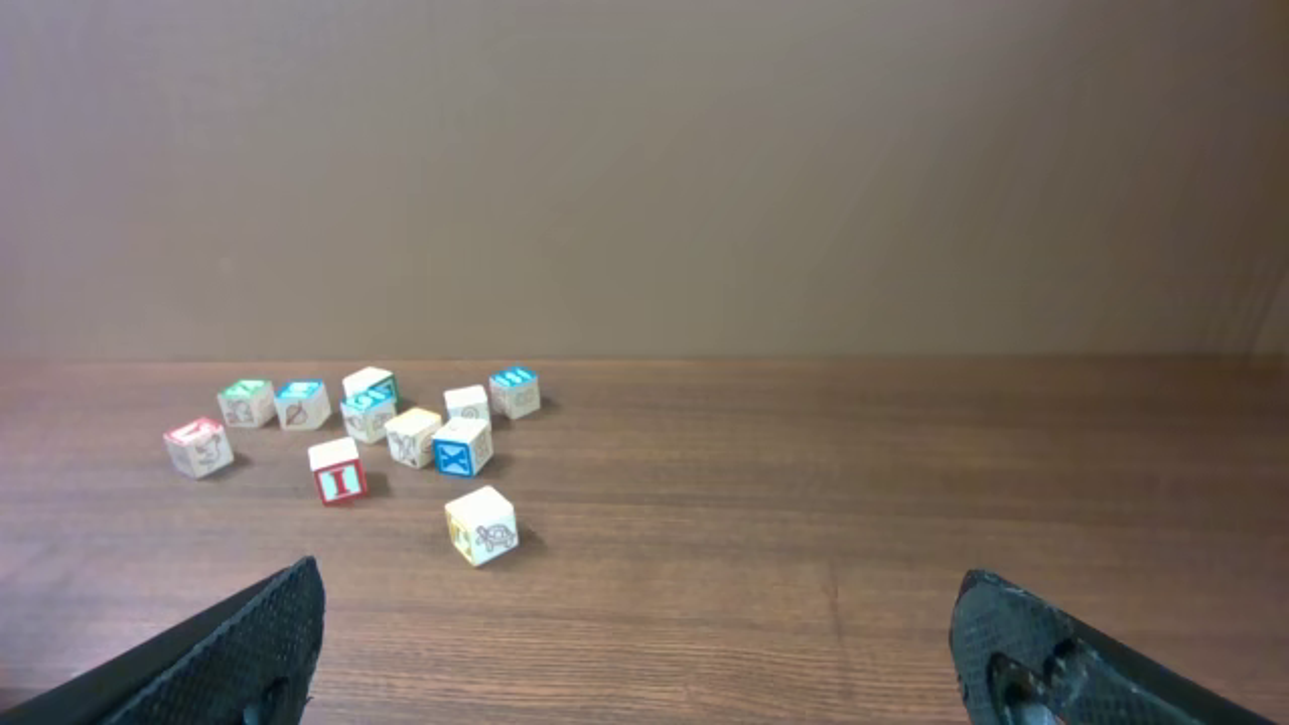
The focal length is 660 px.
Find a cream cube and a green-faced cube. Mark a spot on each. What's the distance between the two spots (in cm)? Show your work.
Cream cube: at (413, 425), depth ≈ 47.2 cm
Green-faced cube: at (248, 409), depth ≈ 53.3 cm
Difference across the image ≈ 15.8 cm
Depth difference = 53.3 - 47.2 = 6.1 cm
Distance = √(difference across the image² + depth difference²) = √(15.8² + 6.1²) = 16.9 cm
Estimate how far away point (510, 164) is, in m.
0.578
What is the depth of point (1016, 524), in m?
0.394
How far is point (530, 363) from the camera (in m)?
0.638
